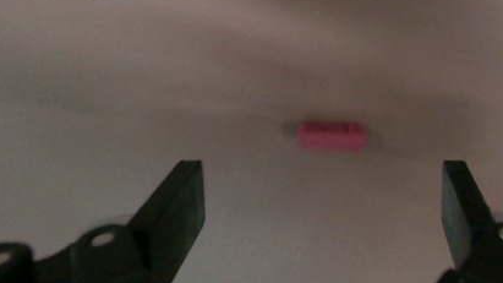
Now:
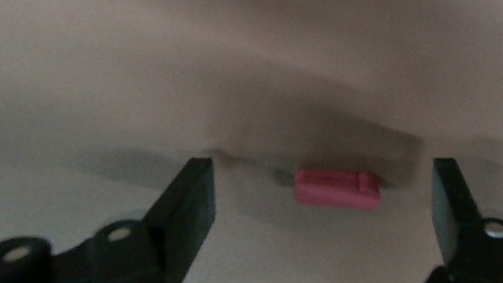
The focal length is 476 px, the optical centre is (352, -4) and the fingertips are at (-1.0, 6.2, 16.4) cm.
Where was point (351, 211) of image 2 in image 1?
[340, 153]
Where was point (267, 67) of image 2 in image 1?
[271, 41]
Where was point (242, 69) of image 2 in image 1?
[251, 42]
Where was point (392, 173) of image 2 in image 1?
[376, 122]
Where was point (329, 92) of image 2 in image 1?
[322, 59]
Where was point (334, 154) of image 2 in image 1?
[328, 109]
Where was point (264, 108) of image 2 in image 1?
[270, 73]
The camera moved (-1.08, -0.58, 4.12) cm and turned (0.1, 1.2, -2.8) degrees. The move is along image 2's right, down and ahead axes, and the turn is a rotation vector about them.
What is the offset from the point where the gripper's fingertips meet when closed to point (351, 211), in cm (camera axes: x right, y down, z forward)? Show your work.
In image 1: (340, 153)
Lens distortion: small
Corrected for the turn = (340, 153) rotated by (-0.1, -1.2, 2.8) degrees = (322, 153)
Parallax in y = 153 - 211 = -58 px
Pixels from centre = 153 - (-4) = 157 px
Depth = (focal length × move down - pixels from centre × move ahead) / parallax = (476 × (-0.58) - 157 × 4.12) / (-58) = (-276.08 - 646.84) / (-58) = -922.92 / (-58) = 15.9 cm
Right of the camera = (x - centre x) × depth / focal length = (351 - 352) × 15.9 / 476 = 0.0 cm
Down from the camera = (y - centre y) × depth / focal length = (211 - (-4)) × 15.9 / 476 = 7.2 cm
Offset = (right, down, depth) - fingertips = (0.0, 7.2, 15.9) - (-1.0, 6.2, 16.4) = (1.0, 1.0, -0.5) cm
Between the fingers? yes
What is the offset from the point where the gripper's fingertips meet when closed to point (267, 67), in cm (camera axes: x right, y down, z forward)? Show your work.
In image 1: (271, 41)
Lens distortion: small
Corrected for the turn = (271, 41) rotated by (-0.1, -1.2, 2.8) degrees = (259, 38)
Parallax in y = 38 - 67 = -29 px
Pixels from centre = 38 - (-4) = 42 px
Depth = (focal length × move down - pixels from centre × move ahead) / parallax = (476 × (-0.58) - 42 × 4.12) / (-29) = (-276.08 - 173.04) / (-29) = -449.12 / (-29) = 15.5 cm
Right of the camera = (x - centre x) × depth / focal length = (267 - 352) × 15.5 / 476 = -2.8 cm
Down from the camera = (y - centre y) × depth / focal length = (67 - (-4)) × 15.5 / 476 = 2.3 cm
Offset = (right, down, depth) - fingertips = (-2.8, 2.3, 15.5) - (-1.0, 6.2, 16.4) = (-1.8, -3.9, -0.9) cm
Between the fingers? no
